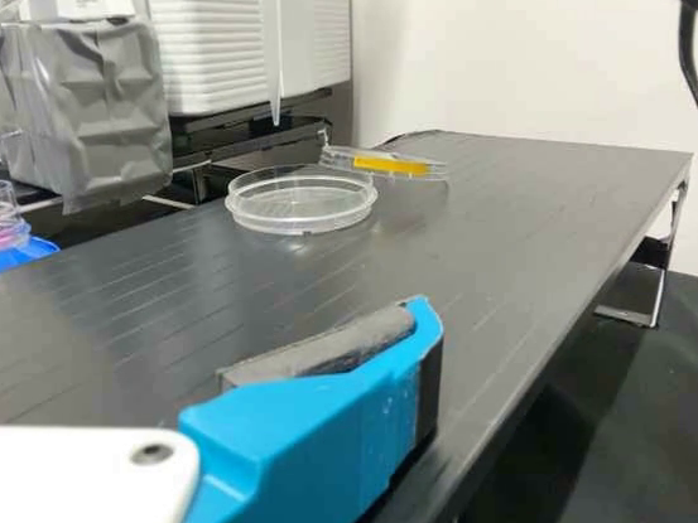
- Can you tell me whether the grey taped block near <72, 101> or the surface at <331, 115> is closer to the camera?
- Closer: the grey taped block near <72, 101>
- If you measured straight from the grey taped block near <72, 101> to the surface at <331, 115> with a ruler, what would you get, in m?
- Roughly 0.465 m in a straight line.
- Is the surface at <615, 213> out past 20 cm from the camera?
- yes
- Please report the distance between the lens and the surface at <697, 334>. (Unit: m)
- Roughly 0.500 m from the viewpoint.
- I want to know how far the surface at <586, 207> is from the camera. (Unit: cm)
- Roughly 34.5 cm from the viewpoint.
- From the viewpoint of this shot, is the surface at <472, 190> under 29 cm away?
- no
